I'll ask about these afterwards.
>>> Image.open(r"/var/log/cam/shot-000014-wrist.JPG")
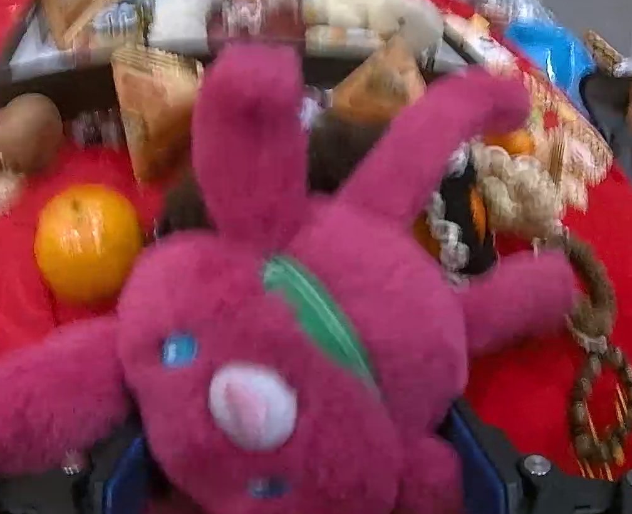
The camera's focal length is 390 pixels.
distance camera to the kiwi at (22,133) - 11.9 cm
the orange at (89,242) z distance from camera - 10.3 cm
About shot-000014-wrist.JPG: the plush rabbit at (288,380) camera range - 7.4 cm
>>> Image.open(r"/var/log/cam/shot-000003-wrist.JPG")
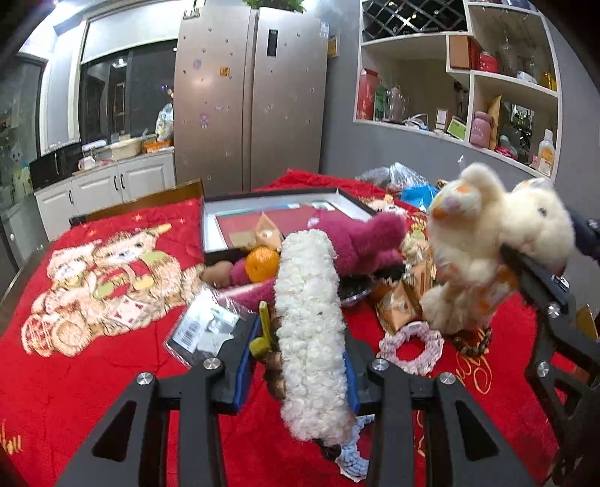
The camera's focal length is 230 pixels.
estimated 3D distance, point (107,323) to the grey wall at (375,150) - 122.4 cm
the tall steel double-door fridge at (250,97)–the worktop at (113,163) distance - 108.4 cm
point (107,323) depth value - 19.4 cm
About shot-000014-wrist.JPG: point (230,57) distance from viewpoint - 8.0 cm
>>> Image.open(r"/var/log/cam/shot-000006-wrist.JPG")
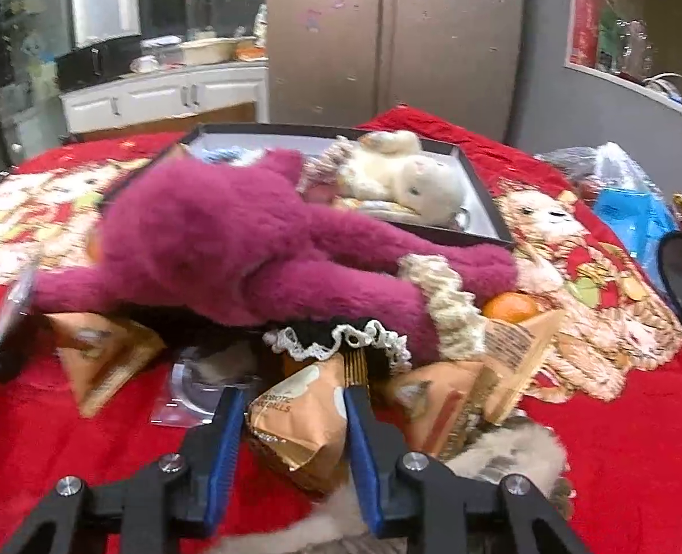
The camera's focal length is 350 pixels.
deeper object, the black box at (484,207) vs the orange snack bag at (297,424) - the black box
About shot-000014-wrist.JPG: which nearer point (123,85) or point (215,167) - point (215,167)
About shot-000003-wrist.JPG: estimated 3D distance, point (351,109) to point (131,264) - 130.1 cm
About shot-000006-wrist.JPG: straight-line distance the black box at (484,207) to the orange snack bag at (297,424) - 24.6 cm
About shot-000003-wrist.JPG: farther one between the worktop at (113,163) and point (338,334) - the worktop at (113,163)
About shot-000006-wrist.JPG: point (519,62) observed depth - 102.6 cm
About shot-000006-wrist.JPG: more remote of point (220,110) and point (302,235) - point (220,110)
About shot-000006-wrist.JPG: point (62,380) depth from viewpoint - 14.0 cm
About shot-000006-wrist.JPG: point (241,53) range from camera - 149.6 cm
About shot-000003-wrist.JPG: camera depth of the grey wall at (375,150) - 103.5 cm
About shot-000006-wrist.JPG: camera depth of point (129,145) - 44.3 cm
